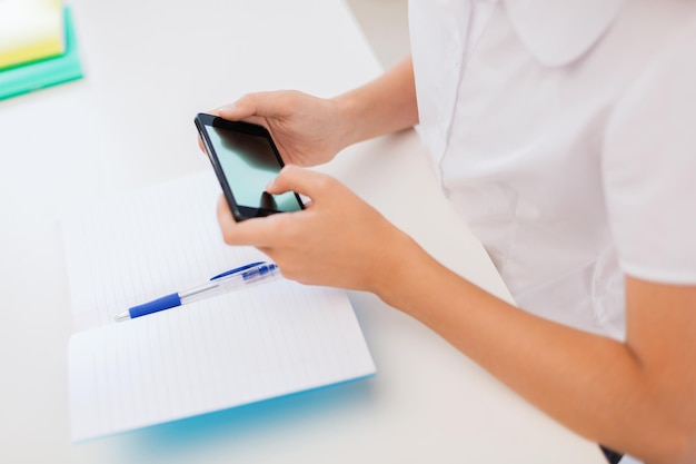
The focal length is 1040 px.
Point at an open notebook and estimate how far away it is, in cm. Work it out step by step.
Position in the image: (194, 332)
Edge pixels: (71, 285), (374, 369)
Size in the image = √((374 - 71)² + (369 - 285)²) = 314 px
Real size ≈ 23.5 cm
Depth = focal length · real size / size in the image = 1040 · 23.5 / 314 = 77.8 cm
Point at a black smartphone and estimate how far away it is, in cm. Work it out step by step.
Position in the image: (245, 166)
Edge pixels: (210, 115), (275, 213)
Size in the image = √((275 - 210)² + (213 - 115)²) = 118 px
Real size ≈ 9.1 cm
Depth = focal length · real size / size in the image = 1040 · 9.1 / 118 = 80.2 cm
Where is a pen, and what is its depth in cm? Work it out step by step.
Position in the image: (204, 289)
Edge pixels: (115, 318), (276, 265)
Size in the image = √((276 - 115)² + (318 - 265)²) = 169 px
Real size ≈ 13.3 cm
Depth = focal length · real size / size in the image = 1040 · 13.3 / 169 = 81.8 cm
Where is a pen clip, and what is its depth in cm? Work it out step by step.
Position in the image: (237, 270)
Edge pixels: (210, 279), (265, 262)
Size in the image = √((265 - 210)² + (279 - 262)²) = 58 px
Real size ≈ 4.5 cm
Depth = focal length · real size / size in the image = 1040 · 4.5 / 58 = 80.7 cm
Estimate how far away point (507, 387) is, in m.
0.747
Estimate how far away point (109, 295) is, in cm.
81.9
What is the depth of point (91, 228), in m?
0.865
